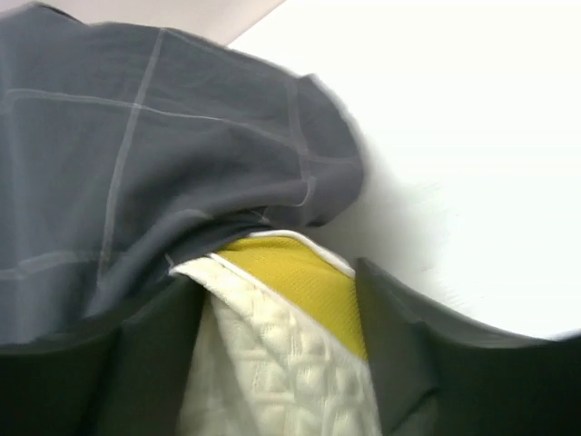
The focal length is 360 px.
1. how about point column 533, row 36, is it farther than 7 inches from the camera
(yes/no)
yes
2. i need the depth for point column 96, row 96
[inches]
7.5 inches
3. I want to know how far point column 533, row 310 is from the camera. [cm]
22.8 centimeters
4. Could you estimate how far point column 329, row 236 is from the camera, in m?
0.340 meters
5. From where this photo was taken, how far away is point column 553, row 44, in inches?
11.0 inches
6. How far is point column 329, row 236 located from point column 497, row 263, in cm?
14.3 centimeters
